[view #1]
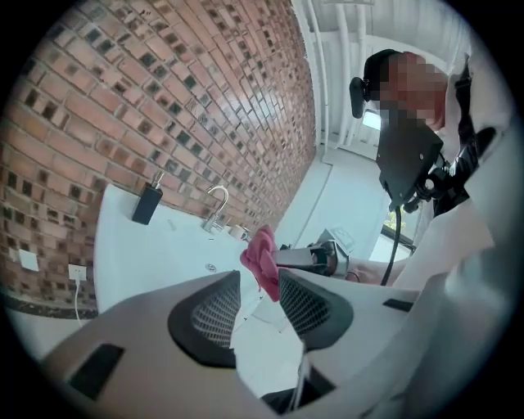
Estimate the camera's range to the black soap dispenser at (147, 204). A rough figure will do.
Close to 336 mm.
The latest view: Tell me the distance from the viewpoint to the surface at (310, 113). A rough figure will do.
I'd estimate 1260 mm.
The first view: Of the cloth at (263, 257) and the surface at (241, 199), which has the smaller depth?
Going with the cloth at (263, 257).
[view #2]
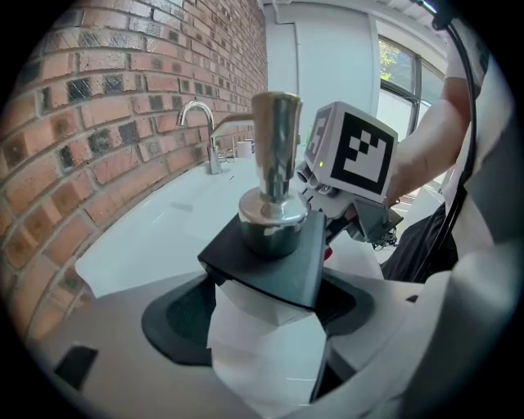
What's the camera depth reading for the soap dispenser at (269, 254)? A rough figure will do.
It's about 75 mm away.
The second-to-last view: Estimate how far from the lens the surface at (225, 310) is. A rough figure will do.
Close to 83 mm.
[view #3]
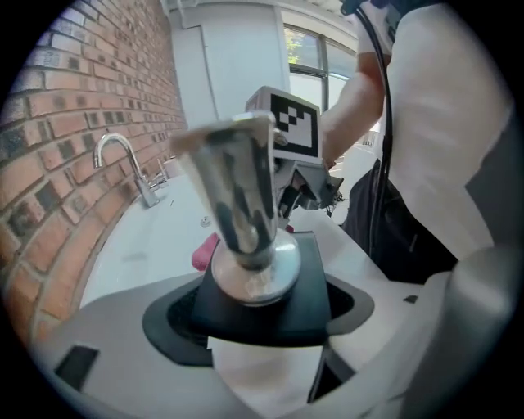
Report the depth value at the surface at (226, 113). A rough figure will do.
Around 1392 mm.
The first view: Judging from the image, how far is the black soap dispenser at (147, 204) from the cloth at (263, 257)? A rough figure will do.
approx 434 mm
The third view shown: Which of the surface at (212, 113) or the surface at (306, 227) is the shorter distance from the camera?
It's the surface at (306, 227).
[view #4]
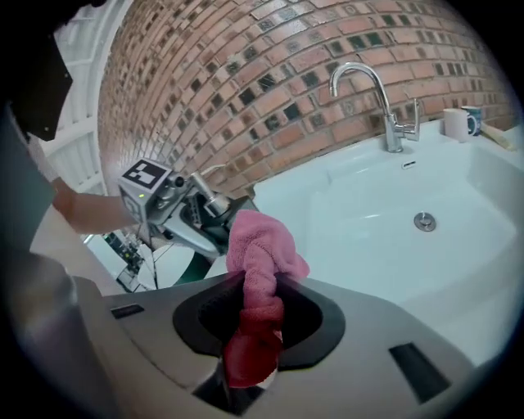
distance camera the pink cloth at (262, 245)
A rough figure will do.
Around 103 mm.
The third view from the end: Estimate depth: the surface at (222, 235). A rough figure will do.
Approximately 87 mm.
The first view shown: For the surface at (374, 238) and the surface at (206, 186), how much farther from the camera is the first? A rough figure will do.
About 850 mm further away.
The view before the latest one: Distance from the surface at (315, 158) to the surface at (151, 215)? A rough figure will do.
~465 mm
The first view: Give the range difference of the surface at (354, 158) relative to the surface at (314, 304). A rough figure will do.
Looks like 1845 mm.
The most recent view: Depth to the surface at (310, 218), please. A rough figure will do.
Estimated at 297 mm.
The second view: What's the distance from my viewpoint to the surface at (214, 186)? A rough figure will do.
408 mm or so.
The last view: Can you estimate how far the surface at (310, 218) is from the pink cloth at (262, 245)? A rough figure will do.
Looks like 230 mm.
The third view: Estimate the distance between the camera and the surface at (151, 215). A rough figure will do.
I'd say 318 mm.
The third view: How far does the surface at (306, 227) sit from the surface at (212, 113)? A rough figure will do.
Best guess: 1858 mm.
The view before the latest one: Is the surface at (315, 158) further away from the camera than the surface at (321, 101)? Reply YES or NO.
NO
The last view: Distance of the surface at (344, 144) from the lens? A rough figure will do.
Close to 342 mm.
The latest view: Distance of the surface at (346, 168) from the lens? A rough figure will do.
That's 322 mm.
